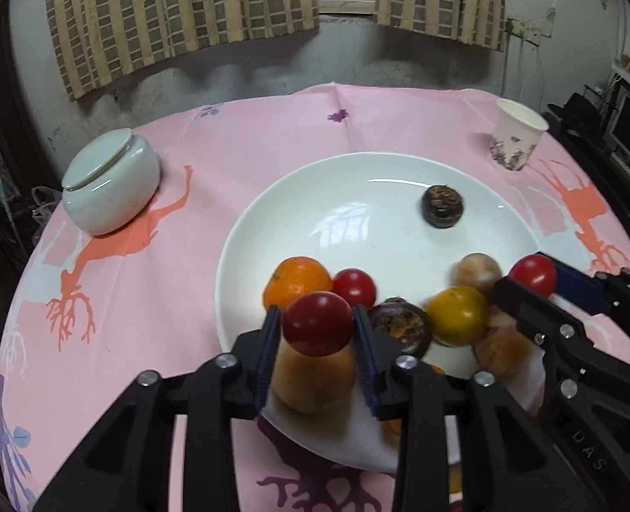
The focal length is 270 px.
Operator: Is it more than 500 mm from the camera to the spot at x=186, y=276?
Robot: no
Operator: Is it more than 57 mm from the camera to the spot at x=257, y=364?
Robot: yes
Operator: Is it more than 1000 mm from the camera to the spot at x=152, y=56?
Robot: no
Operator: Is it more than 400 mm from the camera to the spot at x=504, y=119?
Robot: no
